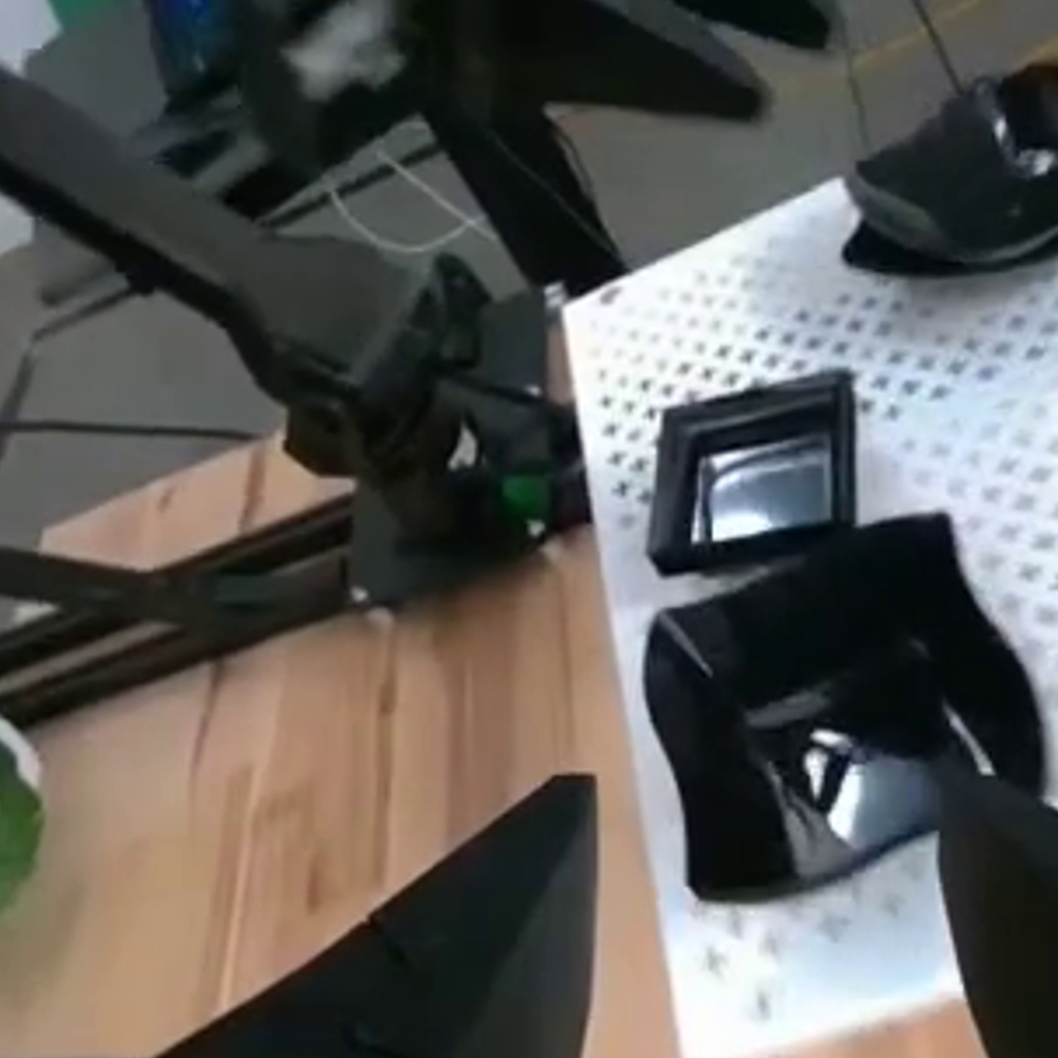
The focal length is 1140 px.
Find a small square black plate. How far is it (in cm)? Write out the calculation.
Position in the image: (752, 445)
Edges: (653, 499), (854, 453)
Span in pixels = sqrt((854 - 653)^2 + (499 - 453)^2) = 206 px
True span ≈ 6.4 cm
Distance from the camera = focal length * true span / span in pixels = 1140 * 6.4 / 206 = 35.4 cm
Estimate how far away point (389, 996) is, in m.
0.064
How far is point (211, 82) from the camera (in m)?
0.947
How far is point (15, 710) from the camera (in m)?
0.695
